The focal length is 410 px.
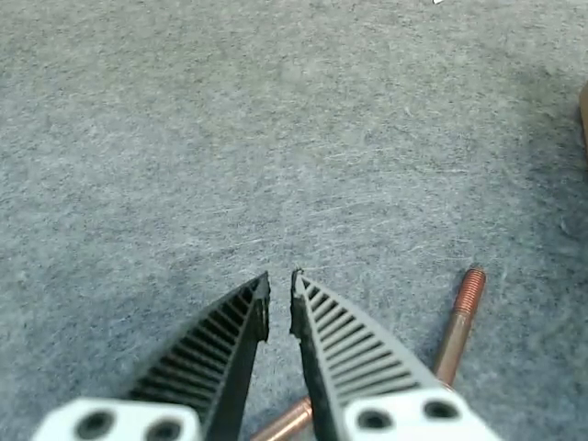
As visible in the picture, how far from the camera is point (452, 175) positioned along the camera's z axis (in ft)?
0.804

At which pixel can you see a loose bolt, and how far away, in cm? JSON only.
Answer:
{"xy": [457, 322], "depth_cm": 18.6}

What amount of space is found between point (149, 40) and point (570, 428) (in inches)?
14.66

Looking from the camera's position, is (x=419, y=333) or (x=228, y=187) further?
(x=228, y=187)

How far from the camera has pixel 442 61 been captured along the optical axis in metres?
0.307

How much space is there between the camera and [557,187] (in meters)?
0.235

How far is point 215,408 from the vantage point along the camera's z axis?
0.079 meters

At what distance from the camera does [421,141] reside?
0.859 ft

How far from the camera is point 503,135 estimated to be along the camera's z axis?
0.261 meters

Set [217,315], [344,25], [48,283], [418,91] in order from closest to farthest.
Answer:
1. [217,315]
2. [48,283]
3. [418,91]
4. [344,25]

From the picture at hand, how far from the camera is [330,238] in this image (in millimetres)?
225

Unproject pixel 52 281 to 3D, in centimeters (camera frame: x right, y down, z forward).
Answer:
(-12.7, 3.2, 21.9)

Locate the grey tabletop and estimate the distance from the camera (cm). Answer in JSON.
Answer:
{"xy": [276, 118], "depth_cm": 28.1}

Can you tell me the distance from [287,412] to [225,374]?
0.093 m

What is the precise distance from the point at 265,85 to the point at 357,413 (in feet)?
0.863

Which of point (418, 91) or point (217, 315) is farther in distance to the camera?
point (418, 91)

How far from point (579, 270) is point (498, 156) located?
80 mm

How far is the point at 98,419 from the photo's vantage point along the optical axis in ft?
0.239

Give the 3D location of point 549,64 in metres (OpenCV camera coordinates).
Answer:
(0.184, -0.111, 0.298)
